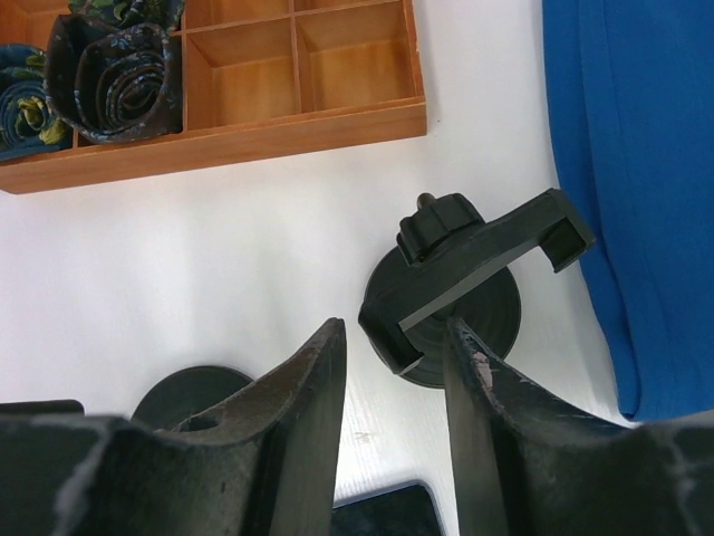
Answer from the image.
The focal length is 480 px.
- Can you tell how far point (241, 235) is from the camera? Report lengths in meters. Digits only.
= 0.39
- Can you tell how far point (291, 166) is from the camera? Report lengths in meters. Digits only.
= 0.39
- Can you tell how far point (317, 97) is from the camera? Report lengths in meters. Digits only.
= 0.40
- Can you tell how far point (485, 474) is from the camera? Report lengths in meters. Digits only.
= 0.07
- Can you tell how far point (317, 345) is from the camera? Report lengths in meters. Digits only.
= 0.12
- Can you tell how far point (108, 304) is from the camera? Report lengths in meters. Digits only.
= 0.39
